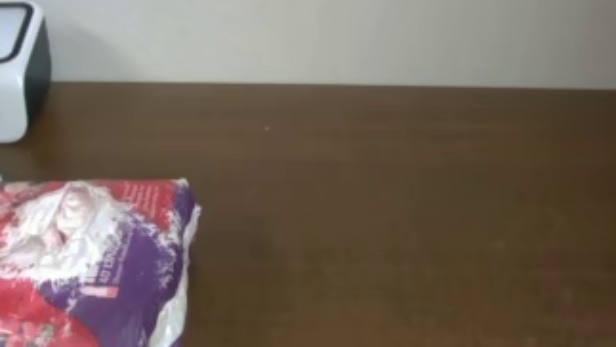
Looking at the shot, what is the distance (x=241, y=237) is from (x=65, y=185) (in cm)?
12.3

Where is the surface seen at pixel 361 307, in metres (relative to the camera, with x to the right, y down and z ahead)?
(0.029, 0.076, 0.359)

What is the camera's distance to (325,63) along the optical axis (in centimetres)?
62.9

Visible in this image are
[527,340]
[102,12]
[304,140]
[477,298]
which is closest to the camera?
[527,340]

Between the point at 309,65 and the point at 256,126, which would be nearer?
the point at 256,126

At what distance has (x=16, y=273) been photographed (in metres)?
0.273

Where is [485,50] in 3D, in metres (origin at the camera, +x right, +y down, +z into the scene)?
(0.174, -0.122, 0.632)

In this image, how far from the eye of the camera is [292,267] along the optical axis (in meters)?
0.385

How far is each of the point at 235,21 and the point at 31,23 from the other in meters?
0.191

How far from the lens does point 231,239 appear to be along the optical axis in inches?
15.99

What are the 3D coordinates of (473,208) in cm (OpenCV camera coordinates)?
(11.5, 2.5, 45.2)

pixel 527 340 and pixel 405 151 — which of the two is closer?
pixel 527 340

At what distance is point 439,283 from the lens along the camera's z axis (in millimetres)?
382

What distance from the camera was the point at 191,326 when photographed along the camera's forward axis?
33.6 centimetres

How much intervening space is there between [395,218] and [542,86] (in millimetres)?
306

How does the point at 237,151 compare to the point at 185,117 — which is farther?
the point at 185,117

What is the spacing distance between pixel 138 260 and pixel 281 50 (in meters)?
0.371

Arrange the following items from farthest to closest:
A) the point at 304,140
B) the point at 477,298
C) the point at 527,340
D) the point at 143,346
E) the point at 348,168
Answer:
the point at 304,140 → the point at 348,168 → the point at 477,298 → the point at 527,340 → the point at 143,346

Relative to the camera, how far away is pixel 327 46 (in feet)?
2.032

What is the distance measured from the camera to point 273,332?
336mm

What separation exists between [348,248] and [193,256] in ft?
0.324

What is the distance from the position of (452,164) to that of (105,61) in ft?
1.164

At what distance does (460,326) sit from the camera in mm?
351
